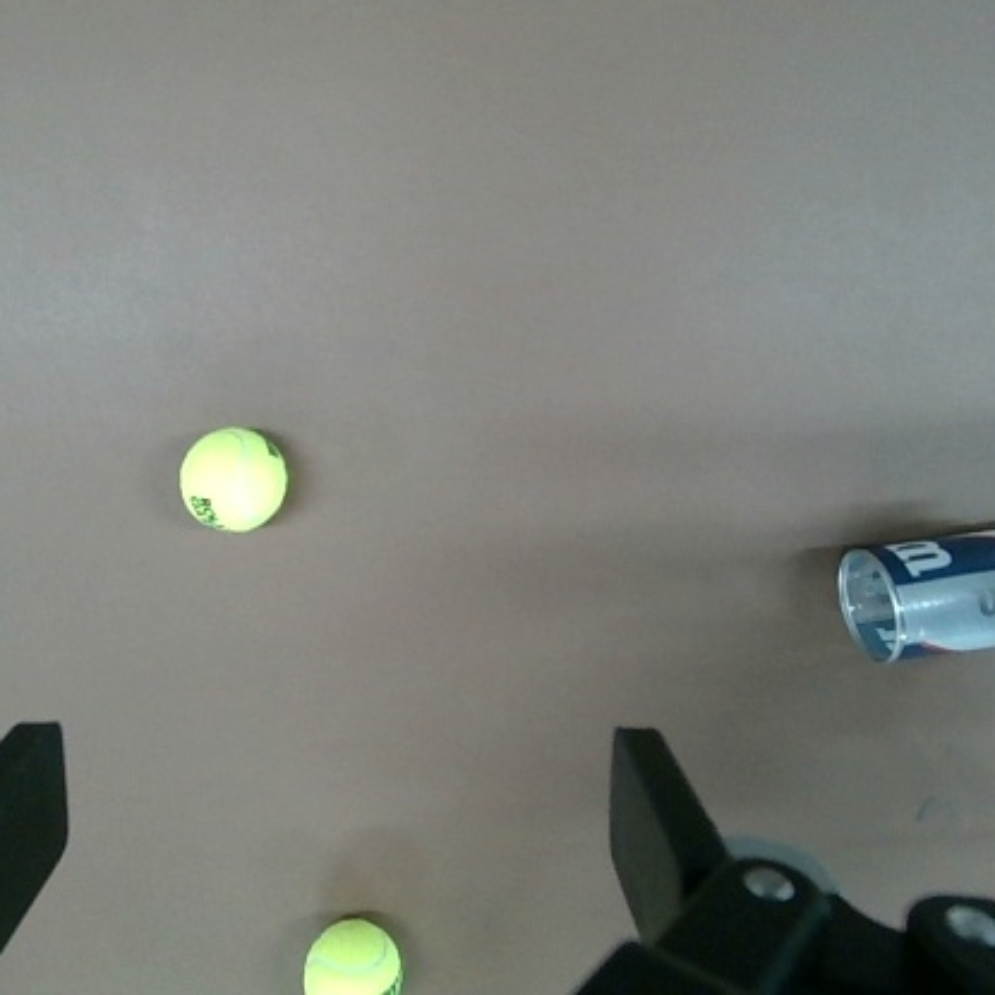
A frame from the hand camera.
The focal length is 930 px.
From the wrist camera's point of view, how high or low is the tennis ball at (231, 468) relative to the gripper's aim?
1 millimeter up
do i go right to grab the tennis ball at (231, 468)? True or false?
false
I need the approach-axis distance from the fingertips to the tennis ball at (231, 468).
approximately 420 millimeters
